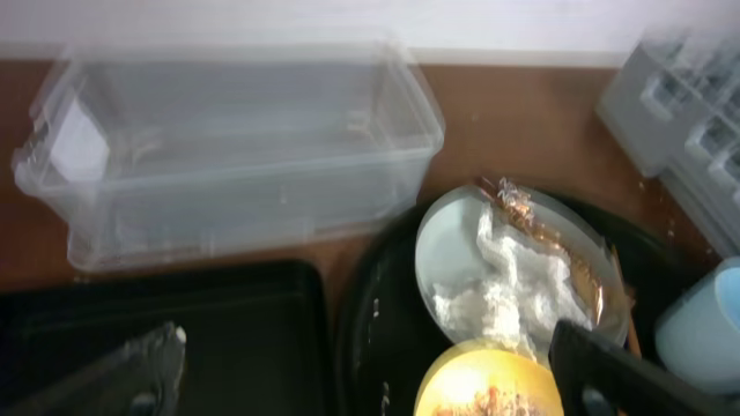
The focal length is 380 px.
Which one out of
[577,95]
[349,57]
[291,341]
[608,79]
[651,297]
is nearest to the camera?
[291,341]

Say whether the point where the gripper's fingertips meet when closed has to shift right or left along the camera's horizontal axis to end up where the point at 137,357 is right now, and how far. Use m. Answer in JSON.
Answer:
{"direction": "left", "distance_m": 0.047}

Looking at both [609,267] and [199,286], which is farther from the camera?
[609,267]

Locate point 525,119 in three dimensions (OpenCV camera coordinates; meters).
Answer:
(0.221, -0.127, 0.532)

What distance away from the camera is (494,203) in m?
0.368

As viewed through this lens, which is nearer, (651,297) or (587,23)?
(651,297)

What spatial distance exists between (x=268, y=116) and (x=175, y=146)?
4.48 inches

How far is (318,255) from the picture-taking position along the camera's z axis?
356 millimetres

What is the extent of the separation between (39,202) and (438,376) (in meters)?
0.407

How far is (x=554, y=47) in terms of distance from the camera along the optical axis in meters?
0.628

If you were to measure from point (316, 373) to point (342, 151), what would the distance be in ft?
0.814

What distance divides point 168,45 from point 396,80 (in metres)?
0.370

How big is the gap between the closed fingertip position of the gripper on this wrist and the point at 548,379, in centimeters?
22.2

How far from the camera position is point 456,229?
378 millimetres

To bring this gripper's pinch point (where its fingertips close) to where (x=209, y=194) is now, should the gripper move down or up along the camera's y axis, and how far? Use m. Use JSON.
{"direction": "up", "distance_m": 0.045}

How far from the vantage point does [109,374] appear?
0.224 ft

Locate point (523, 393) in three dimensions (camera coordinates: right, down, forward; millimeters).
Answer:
(106, 128, 259)

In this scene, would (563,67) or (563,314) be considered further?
(563,67)

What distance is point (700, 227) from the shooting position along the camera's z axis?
0.415 meters

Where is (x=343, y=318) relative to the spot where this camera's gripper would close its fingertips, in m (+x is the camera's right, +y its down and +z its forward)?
(-0.020, 0.053, 0.204)

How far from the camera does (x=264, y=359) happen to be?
28.6 centimetres

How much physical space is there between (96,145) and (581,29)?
2.283 feet

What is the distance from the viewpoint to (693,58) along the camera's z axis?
53.7 centimetres

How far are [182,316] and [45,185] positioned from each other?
0.436 feet

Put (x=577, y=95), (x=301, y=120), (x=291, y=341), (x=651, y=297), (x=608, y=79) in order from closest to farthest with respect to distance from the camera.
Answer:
(x=291, y=341) < (x=651, y=297) < (x=301, y=120) < (x=577, y=95) < (x=608, y=79)

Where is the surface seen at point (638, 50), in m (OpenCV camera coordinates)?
(0.356, -0.211, 0.493)

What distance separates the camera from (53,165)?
0.274 m
